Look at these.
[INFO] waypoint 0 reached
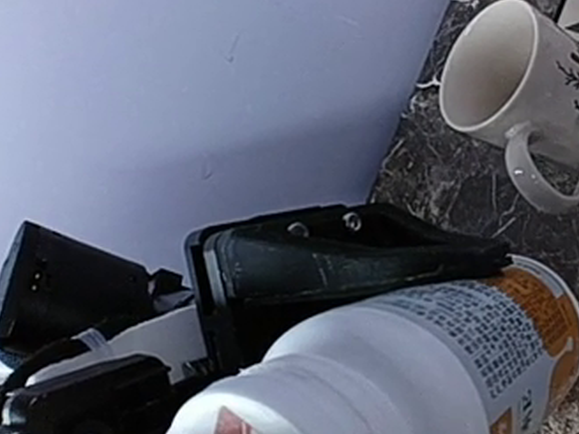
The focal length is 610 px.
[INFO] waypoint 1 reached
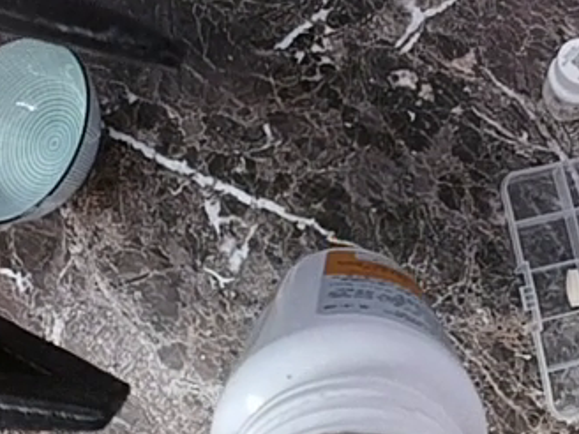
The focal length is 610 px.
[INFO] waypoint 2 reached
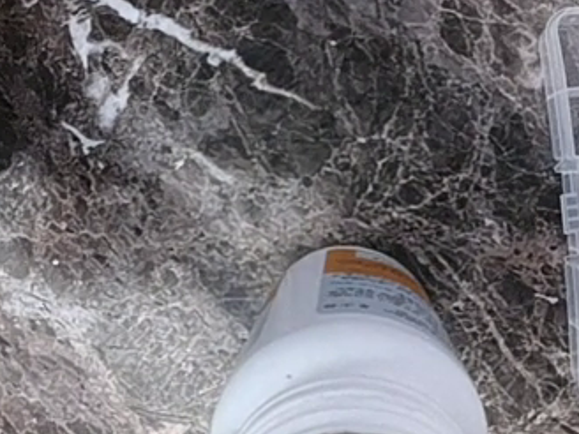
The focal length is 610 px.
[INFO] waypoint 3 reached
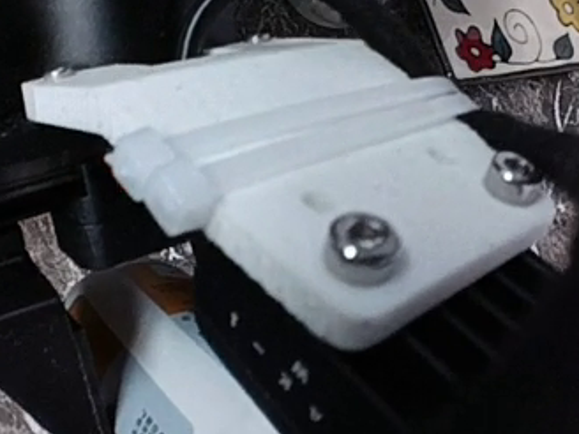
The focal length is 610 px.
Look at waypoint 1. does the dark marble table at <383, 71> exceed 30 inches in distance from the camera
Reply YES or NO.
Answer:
NO.
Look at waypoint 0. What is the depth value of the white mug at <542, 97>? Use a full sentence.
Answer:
The distance from the camera to the white mug at <542, 97> is 12.5 inches.
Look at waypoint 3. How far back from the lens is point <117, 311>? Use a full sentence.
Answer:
The z-distance from the camera to point <117, 311> is 5.3 inches.
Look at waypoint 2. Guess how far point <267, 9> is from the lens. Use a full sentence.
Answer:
In camera coordinates, point <267, 9> has a depth of 7.5 inches.
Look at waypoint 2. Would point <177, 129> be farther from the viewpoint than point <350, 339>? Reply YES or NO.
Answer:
YES.
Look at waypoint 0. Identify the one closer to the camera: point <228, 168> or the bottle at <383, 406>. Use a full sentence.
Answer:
Looking at point <228, 168> and the bottle at <383, 406>, the camera sits closer to the bottle at <383, 406>.
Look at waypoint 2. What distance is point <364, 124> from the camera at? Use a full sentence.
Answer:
Relative to the camera, point <364, 124> sits at a depth of 7.4 inches.
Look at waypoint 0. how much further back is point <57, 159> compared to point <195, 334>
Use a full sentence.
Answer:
The depth of point <57, 159> exceeds that of point <195, 334> by 18.3 inches.
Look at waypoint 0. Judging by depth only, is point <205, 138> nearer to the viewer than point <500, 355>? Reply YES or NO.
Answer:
NO.
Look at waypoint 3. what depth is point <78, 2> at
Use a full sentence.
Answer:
The camera sees point <78, 2> at a depth of 3.8 inches.
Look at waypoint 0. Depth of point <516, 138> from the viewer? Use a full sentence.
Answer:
The distance between the lens and point <516, 138> is 12.8 inches.
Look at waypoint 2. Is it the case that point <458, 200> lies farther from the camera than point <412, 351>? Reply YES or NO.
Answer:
YES.
